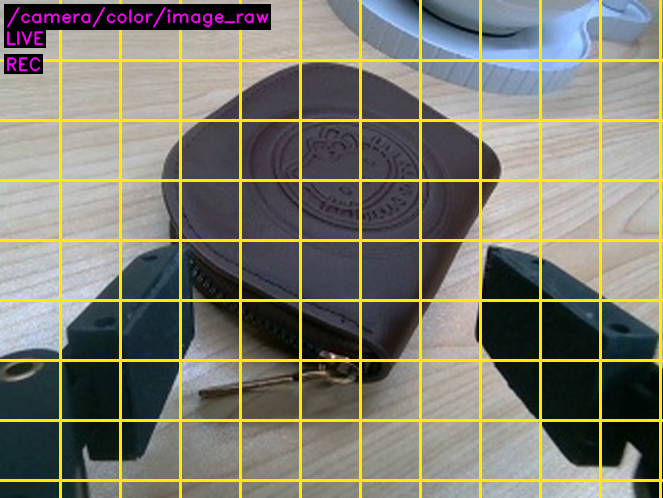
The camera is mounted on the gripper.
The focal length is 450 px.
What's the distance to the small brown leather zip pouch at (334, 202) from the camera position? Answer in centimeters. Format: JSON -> {"estimate_cm": 13.2}
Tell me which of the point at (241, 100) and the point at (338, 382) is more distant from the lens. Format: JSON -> {"estimate": "point at (241, 100)"}
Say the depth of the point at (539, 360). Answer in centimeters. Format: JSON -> {"estimate_cm": 8.5}
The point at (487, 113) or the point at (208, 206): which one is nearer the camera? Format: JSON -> {"estimate": "point at (208, 206)"}
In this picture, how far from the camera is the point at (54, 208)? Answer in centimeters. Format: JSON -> {"estimate_cm": 13.4}
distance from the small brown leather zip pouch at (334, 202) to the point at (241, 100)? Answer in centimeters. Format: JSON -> {"estimate_cm": 4.9}
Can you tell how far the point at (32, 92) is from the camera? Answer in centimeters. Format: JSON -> {"estimate_cm": 16.0}
